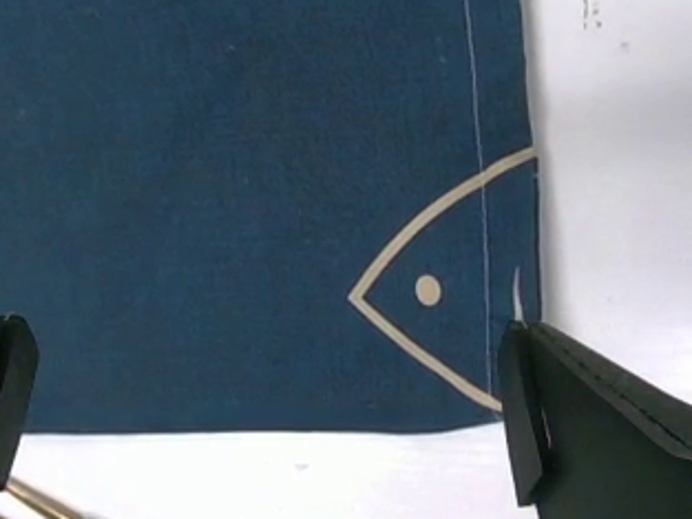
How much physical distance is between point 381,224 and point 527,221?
5.3 cm

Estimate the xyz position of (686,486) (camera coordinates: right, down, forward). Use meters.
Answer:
(0.033, 0.022, 0.086)

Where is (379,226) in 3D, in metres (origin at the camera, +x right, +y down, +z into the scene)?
(0.012, -0.013, 0.326)

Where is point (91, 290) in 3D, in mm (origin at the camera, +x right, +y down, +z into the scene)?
(-109, 13, 368)

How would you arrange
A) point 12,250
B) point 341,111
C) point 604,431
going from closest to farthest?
point 604,431 < point 341,111 < point 12,250

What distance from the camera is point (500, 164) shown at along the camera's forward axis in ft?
1.01

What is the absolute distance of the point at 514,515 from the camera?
0.35m

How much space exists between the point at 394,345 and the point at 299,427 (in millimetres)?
57

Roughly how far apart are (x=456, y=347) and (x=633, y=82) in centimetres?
11.3

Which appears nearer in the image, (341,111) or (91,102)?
(341,111)

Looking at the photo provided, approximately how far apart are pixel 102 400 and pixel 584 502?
302 mm

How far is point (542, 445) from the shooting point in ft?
0.44

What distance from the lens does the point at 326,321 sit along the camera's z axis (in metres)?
0.34

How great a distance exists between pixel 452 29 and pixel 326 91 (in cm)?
5.1

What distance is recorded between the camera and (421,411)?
341mm

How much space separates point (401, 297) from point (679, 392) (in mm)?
104

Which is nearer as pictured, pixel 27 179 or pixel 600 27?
pixel 600 27

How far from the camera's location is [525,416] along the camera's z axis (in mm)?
143

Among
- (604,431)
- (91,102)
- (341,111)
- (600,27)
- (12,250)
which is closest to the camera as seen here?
(604,431)

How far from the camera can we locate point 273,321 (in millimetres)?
349

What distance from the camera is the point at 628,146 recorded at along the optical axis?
297mm

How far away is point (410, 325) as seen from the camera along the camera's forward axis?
333 millimetres
